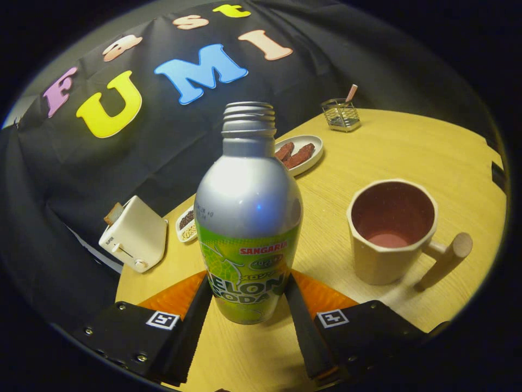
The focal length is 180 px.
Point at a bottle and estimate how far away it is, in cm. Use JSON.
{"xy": [249, 207], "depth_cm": 7.6}
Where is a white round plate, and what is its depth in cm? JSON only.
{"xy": [300, 140], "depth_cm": 44.6}
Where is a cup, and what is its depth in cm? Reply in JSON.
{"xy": [394, 240], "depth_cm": 13.9}
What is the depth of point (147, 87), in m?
0.44
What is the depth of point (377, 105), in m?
0.50
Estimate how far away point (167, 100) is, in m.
0.50
